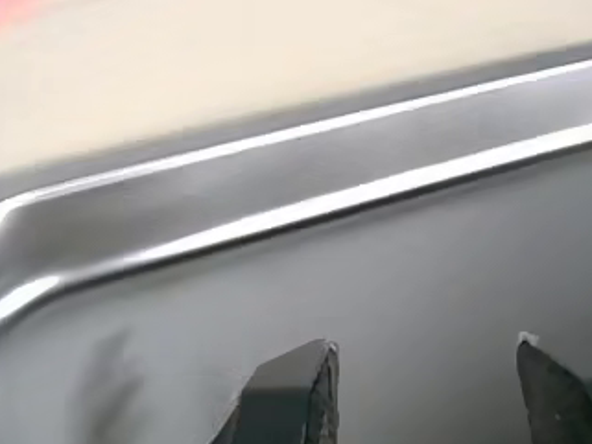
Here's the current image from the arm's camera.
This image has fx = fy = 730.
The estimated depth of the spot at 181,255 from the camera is 204 millimetres.
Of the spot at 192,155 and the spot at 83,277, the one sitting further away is the spot at 192,155.
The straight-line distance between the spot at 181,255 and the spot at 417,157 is 79 millimetres.
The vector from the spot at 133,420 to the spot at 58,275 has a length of 43 millimetres.
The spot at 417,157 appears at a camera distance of 227 millimetres.
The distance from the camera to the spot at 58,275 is 189 millimetres.
